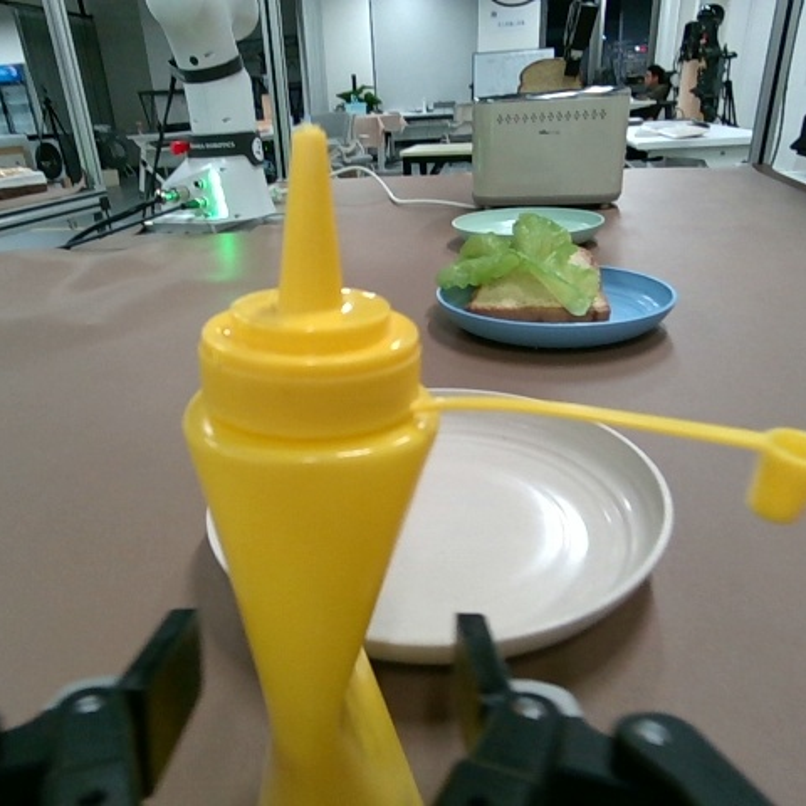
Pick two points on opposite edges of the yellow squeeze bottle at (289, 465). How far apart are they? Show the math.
True span ≈ 3.6 cm
Endpoints: (195, 465), (422, 465)
Apparent span = 422 - 195 = 227 px
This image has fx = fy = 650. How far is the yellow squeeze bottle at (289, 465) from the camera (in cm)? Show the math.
Distance = focal length · true span / apparent span = 650 · 3.6 / 227 = 10.3 cm
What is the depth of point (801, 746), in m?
0.191
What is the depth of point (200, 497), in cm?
33.4
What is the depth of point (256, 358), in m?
0.092
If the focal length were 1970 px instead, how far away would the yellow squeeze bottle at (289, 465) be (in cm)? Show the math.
Distance = focal length · true span / apparent span = 1970 · 3.6 / 227 = 31.2 cm
